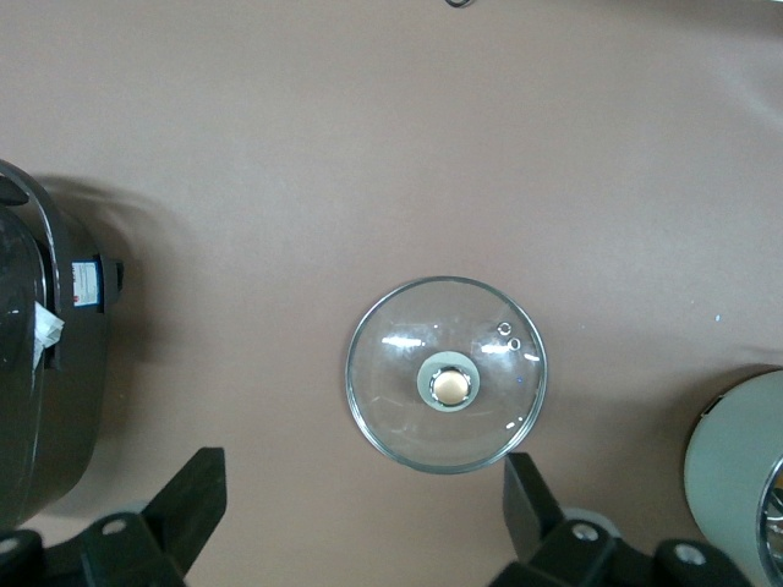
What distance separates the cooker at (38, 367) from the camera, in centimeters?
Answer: About 43 cm.
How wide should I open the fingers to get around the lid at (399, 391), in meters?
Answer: About 0.24 m.
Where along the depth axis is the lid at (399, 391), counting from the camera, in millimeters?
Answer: About 574 mm.
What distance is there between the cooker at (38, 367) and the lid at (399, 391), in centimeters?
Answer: About 36 cm.
